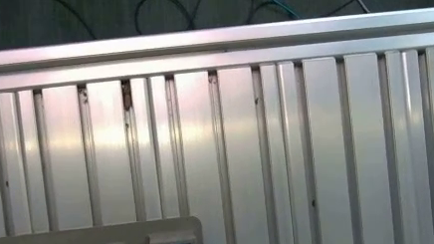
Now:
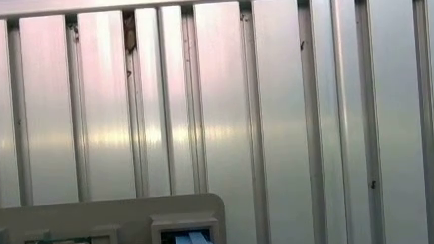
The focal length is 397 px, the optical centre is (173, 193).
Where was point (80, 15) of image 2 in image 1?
[88, 85]
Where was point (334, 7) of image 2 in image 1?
[279, 72]
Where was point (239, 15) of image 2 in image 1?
[208, 80]
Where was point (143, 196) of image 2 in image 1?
[142, 219]
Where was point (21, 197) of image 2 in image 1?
[49, 223]
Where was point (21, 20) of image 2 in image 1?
[43, 90]
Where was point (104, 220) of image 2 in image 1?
[113, 238]
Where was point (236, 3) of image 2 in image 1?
[205, 72]
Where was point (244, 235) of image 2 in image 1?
out of view
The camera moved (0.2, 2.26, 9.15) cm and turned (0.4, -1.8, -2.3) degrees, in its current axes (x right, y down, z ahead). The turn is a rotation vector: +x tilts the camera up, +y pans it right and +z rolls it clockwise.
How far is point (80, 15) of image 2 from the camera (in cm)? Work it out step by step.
Same point in image 1: (88, 85)
Lens distortion: small
With the camera's turn undone = (88, 85) rotated by (-0.4, 1.8, 2.3) degrees = (105, 86)
Parallax in y = 86 - 15 = 71 px
Pixels from centre = 86 - 193 = -107 px
Depth = (focal length * move down - pixels from centre * move ahead) / parallax = (397 * 2.26 - (-107) * 9.15) / 71 = (897.22 - (-979.05)) / 71 = 1876.27 / 71 = 26.4 cm
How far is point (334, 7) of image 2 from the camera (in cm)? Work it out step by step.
Same point in image 1: (279, 72)
Lens distortion: small
With the camera's turn undone = (279, 72) rotated by (-0.4, 1.8, 2.3) degrees = (297, 79)
Parallax in y = 79 - 7 = 72 px
Pixels from centre = 79 - 193 = -114 px
Depth = (focal length * move down - pixels from centre * move ahead) / parallax = (397 * 2.26 - (-114) * 9.15) / 72 = (897.22 - (-1043.1)) / 72 = 1940.32 / 72 = 26.9 cm
